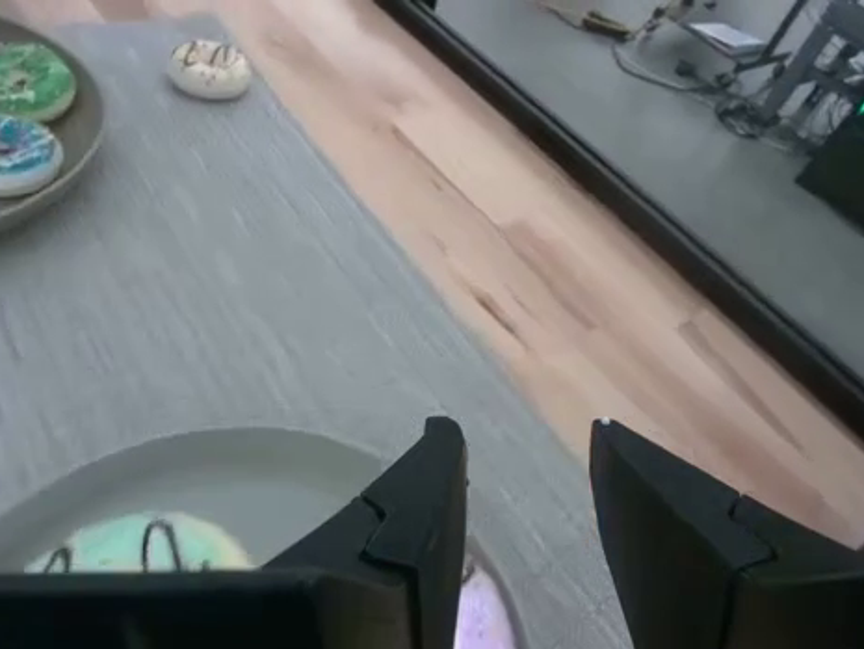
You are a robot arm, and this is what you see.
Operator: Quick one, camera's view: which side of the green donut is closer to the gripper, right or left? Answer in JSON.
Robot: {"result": "right"}
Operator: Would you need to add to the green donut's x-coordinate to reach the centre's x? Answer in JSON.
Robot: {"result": "yes"}
